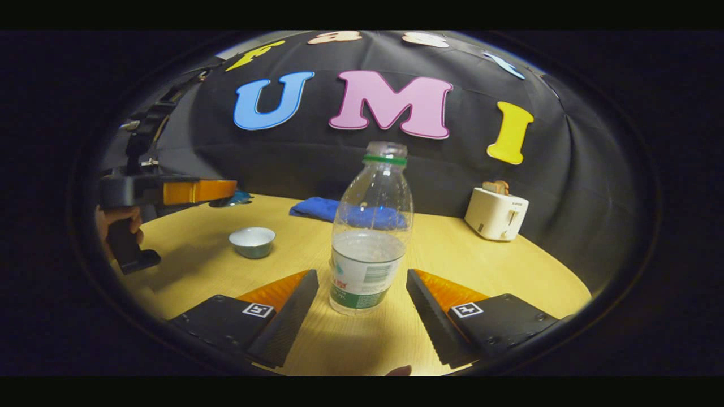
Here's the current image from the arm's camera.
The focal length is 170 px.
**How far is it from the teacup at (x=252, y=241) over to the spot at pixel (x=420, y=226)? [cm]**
47.3 cm

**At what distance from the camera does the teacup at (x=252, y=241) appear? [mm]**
About 300 mm from the camera.

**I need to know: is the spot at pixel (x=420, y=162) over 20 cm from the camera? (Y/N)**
Y

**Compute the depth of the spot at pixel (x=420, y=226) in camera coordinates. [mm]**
Around 524 mm.

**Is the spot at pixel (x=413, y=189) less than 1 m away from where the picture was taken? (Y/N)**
Y

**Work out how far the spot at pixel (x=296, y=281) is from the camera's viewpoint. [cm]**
Looks like 11.8 cm.

